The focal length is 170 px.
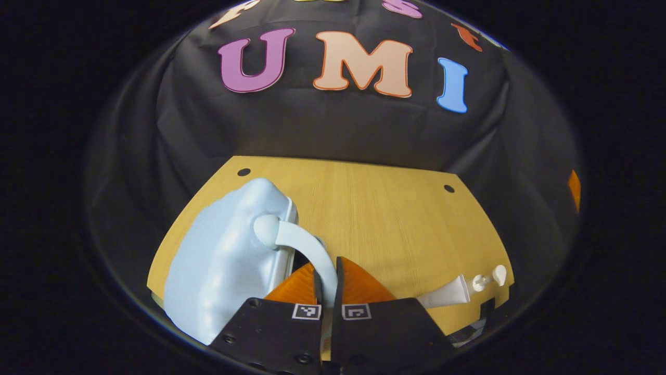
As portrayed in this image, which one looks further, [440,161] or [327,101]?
[440,161]

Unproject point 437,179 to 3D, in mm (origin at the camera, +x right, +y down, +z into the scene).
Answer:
(458, -55, 627)

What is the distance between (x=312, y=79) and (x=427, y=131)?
47.6cm

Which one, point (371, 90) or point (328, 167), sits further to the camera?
point (328, 167)

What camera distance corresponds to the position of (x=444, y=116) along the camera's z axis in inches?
19.16

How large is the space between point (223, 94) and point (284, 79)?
0.833 feet

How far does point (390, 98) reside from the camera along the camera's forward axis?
46.1cm

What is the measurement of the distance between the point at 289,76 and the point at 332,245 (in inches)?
22.96

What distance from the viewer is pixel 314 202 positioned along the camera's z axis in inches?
19.09

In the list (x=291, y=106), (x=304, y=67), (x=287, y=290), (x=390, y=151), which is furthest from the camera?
(x=390, y=151)

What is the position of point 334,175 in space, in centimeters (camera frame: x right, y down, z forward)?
(0.5, -6.3, 59.8)

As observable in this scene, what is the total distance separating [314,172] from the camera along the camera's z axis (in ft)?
1.985

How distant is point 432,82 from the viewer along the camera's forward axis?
39.4 centimetres

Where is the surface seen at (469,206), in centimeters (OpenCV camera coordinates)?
(55.0, 7.1, 50.0)

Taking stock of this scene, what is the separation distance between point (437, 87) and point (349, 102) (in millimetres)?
355

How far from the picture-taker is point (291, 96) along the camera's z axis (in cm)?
46.1

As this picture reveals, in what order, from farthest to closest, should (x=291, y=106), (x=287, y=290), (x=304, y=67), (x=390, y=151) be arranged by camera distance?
(x=390, y=151), (x=291, y=106), (x=304, y=67), (x=287, y=290)

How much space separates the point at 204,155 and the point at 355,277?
0.883 m

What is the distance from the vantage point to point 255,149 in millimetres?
630

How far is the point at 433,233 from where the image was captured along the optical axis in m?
0.408

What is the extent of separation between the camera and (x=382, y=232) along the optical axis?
413 millimetres

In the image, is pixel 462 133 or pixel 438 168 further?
pixel 438 168

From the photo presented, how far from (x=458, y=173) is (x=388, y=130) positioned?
0.455 meters
